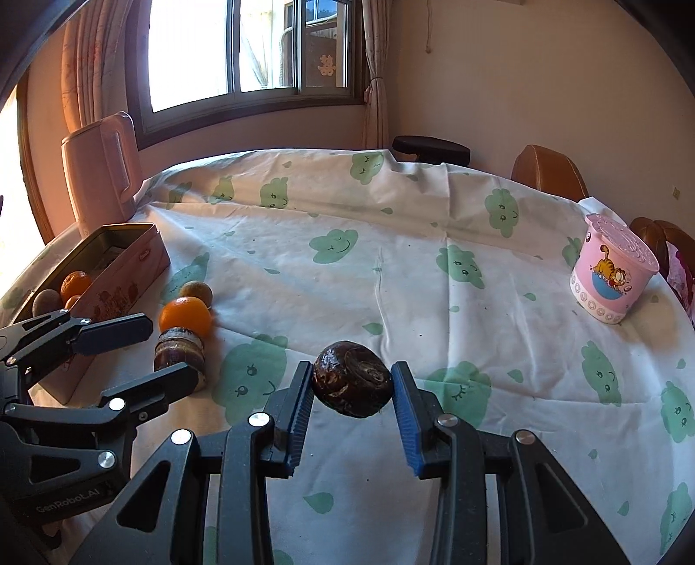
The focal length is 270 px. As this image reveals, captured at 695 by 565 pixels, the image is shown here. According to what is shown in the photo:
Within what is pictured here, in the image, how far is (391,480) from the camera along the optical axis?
0.11m

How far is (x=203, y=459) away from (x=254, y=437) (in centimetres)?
1.9

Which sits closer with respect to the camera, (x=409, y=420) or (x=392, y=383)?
(x=409, y=420)

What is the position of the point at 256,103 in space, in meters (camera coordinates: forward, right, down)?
(1.123, -0.527, -1.092)

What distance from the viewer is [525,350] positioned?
16.2cm

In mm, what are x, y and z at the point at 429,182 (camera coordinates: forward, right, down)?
(286, 94, -139)

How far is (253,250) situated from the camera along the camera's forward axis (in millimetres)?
252

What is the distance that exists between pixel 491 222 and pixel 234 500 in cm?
31.8

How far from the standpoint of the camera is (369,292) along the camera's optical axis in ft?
0.68

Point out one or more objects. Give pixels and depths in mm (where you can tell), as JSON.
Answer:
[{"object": "pink cartoon cup", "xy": [610, 276]}, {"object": "pink kettle", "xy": [101, 172]}, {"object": "dark brown wrinkled fruit", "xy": [352, 378], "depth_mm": 101}]

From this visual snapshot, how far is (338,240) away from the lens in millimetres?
266

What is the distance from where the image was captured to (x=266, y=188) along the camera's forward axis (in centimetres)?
32.2

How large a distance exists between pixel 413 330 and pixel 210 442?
0.14 m

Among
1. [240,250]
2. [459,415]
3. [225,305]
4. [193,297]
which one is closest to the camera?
[459,415]

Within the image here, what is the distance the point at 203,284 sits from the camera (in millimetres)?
186

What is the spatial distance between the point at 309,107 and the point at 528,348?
185.1 cm

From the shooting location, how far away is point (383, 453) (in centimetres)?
11.8

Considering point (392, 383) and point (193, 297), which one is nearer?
point (392, 383)
